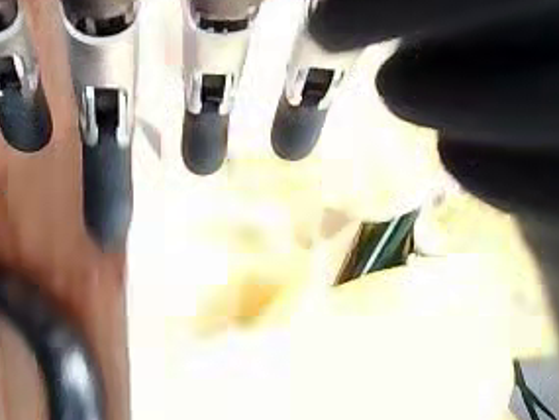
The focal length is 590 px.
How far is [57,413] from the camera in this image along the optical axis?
135 millimetres

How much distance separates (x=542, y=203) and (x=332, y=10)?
3.4cm

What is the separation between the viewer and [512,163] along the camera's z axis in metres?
0.076

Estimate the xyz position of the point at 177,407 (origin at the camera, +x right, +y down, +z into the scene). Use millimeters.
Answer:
(-35, 68, 196)

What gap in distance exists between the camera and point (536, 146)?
70mm

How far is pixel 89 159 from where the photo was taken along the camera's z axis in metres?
0.130

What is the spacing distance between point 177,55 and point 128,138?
4.9 cm

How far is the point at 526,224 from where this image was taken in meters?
0.078

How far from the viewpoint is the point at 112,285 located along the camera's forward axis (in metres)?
0.142

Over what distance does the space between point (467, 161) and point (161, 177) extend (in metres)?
0.099

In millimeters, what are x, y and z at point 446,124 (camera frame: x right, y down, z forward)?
(19, -10, 77)

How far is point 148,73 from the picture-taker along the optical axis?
0.161 m

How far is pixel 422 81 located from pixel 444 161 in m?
0.013

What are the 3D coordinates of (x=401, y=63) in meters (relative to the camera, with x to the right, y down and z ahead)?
(0.014, -0.017, 0.079)

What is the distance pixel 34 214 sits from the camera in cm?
15.4

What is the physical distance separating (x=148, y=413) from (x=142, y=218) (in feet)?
0.164

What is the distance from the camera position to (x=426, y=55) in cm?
7.5
